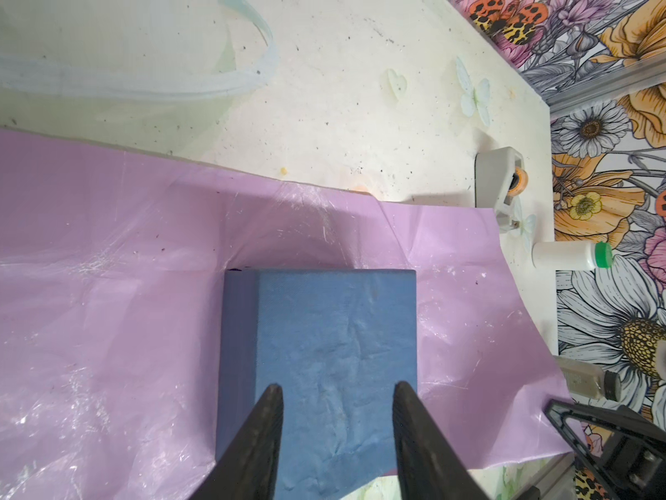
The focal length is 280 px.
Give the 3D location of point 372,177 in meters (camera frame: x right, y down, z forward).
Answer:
(0.043, -0.075, 0.304)

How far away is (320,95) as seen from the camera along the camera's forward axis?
10.54 inches

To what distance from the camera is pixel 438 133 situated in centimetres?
37.9

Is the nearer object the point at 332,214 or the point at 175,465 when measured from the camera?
the point at 175,465

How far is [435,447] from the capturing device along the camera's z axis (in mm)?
67

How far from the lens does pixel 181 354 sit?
0.195 meters

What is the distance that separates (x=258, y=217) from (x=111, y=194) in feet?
0.307

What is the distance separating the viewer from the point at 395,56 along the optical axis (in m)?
0.333

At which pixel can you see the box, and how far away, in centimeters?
[330, 320], 17.5 centimeters

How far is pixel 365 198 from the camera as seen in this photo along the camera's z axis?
288 millimetres

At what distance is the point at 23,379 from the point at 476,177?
50.1 centimetres

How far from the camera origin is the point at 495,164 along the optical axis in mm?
405

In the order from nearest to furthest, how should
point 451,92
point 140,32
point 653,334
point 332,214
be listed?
point 140,32 < point 332,214 < point 451,92 < point 653,334

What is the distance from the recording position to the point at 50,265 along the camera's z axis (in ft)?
0.527

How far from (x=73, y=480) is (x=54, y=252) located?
119mm

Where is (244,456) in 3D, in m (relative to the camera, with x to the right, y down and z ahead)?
(-0.020, 0.044, 0.067)

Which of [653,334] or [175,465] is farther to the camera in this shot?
[653,334]

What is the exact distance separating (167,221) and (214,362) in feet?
0.322
